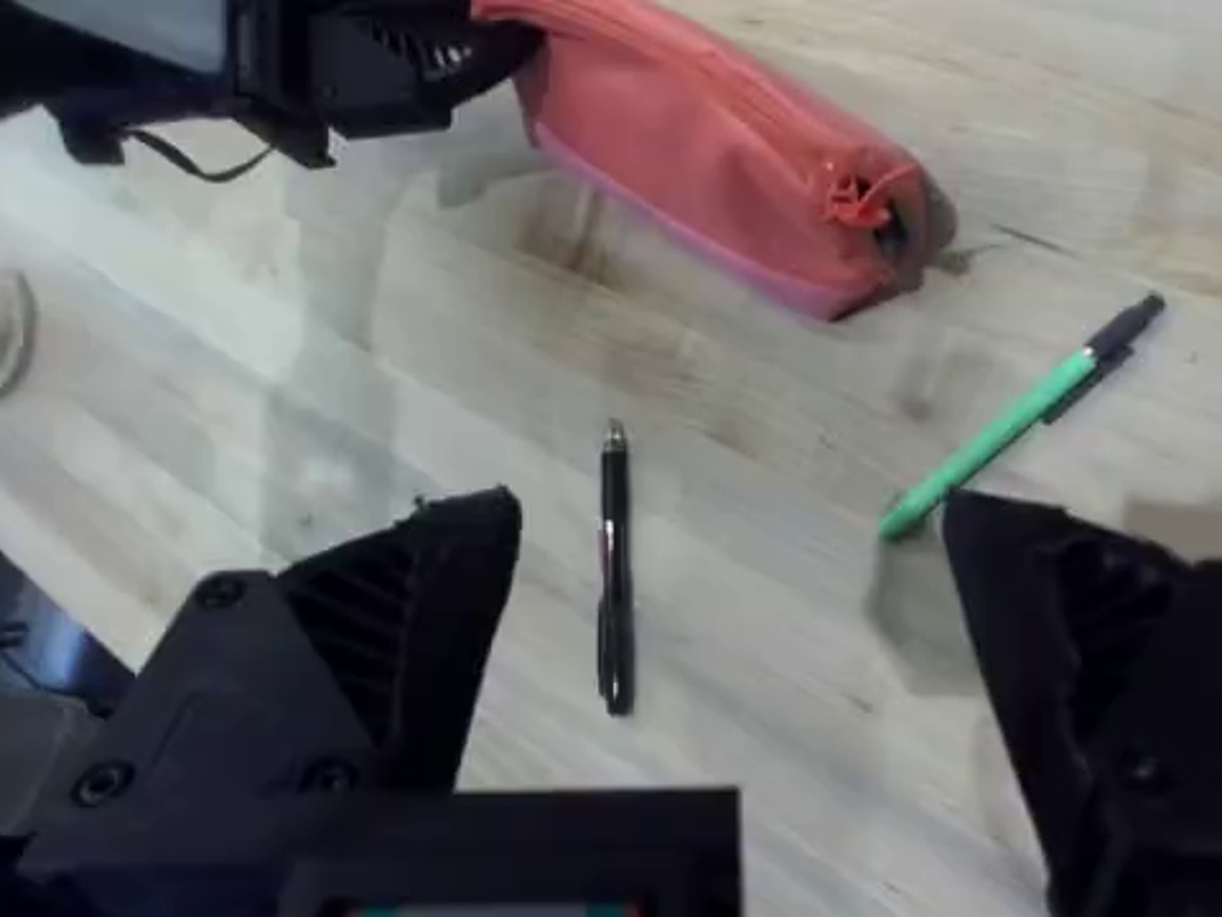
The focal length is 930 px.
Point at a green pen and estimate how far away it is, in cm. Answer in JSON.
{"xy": [1019, 419], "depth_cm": 37.7}
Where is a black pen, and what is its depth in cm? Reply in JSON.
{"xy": [619, 566], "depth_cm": 45.8}
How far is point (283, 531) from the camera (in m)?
0.566
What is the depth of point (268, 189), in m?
0.593
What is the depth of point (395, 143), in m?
0.548
